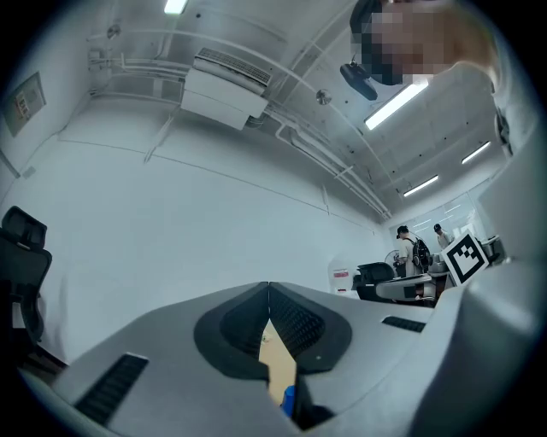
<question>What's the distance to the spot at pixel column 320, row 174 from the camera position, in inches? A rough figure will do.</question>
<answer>104in.</answer>
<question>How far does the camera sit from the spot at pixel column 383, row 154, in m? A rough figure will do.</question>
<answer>Maybe 2.65m.</answer>
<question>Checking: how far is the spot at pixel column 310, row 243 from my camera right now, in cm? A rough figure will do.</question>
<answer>Looks like 162cm.</answer>
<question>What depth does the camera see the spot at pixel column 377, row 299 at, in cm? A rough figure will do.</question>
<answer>The camera is 74cm from the spot at pixel column 377, row 299.</answer>
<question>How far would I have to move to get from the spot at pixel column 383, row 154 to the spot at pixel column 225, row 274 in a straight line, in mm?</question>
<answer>Roughly 4413mm in a straight line.</answer>
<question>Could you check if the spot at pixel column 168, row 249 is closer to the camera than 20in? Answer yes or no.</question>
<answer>no</answer>
